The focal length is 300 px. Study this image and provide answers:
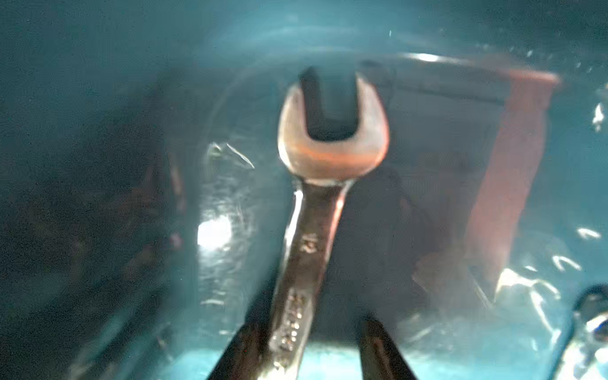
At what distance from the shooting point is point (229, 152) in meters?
0.077

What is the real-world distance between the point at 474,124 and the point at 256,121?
5.6cm

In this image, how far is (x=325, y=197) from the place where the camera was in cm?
7.9

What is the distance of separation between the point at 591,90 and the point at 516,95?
0.059 ft

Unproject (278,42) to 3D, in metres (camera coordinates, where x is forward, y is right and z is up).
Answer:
(0.067, -0.006, 0.032)

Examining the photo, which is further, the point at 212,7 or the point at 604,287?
the point at 604,287

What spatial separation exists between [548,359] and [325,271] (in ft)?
0.265

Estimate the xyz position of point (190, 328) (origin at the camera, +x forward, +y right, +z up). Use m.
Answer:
(0.097, -0.036, -0.041)

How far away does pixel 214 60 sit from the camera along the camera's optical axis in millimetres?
69

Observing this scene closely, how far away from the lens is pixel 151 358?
98mm

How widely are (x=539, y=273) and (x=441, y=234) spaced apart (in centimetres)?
3.3

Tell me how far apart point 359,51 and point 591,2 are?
0.177 ft

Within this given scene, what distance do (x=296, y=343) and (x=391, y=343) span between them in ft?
0.091

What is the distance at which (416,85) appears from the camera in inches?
2.81

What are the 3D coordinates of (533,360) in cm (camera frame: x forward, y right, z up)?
(10.1, 7.6, -5.3)

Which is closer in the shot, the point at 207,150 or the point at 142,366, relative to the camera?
the point at 207,150

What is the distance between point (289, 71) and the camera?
2.75 inches

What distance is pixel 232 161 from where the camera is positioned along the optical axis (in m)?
0.078

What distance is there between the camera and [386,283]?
0.092 metres

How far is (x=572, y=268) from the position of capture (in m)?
0.089
